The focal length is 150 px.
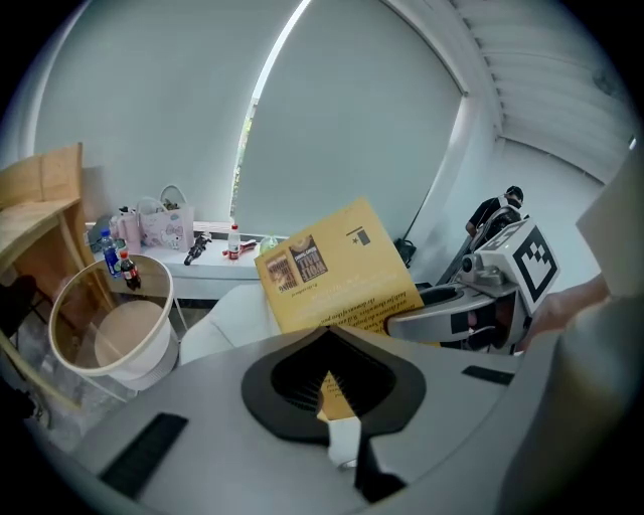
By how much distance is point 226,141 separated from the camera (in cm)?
62.3

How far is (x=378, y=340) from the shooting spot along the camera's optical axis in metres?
0.085

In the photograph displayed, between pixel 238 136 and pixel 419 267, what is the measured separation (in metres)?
2.295

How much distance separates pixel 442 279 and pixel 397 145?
236.4 centimetres

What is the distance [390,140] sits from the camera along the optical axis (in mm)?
926

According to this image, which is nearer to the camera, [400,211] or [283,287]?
[283,287]

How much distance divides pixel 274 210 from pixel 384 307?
0.921 meters

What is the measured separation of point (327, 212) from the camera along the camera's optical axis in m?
1.077

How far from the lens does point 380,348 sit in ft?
0.243

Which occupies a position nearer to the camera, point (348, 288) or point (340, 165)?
point (348, 288)

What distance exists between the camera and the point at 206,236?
30.82 inches

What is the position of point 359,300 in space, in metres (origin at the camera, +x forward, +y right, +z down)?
(0.144, 0.033, 0.042)

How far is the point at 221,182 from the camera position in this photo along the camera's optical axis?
0.748 meters

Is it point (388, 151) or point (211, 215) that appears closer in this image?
point (211, 215)

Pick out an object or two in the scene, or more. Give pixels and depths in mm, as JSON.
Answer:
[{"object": "sill", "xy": [211, 261], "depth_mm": 726}]

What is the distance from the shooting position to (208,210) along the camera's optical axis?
2.644 ft

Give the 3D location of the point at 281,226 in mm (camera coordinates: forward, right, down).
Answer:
(987, -298, -203)

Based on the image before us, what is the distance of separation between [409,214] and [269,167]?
1.447 m
